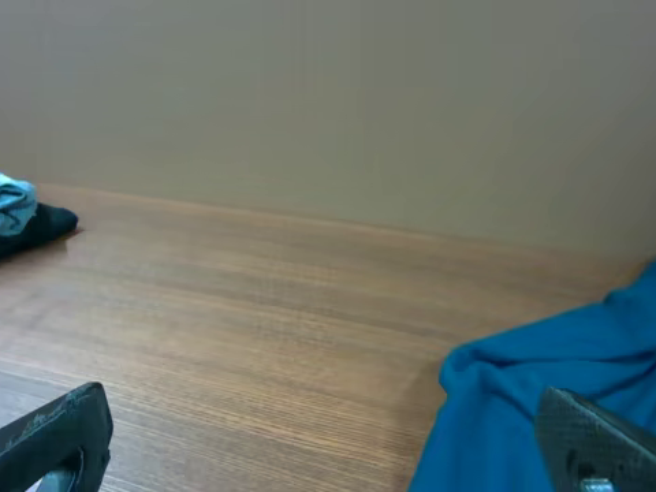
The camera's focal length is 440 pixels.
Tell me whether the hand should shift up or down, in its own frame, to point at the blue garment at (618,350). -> down
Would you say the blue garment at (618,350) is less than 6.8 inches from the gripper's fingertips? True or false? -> false
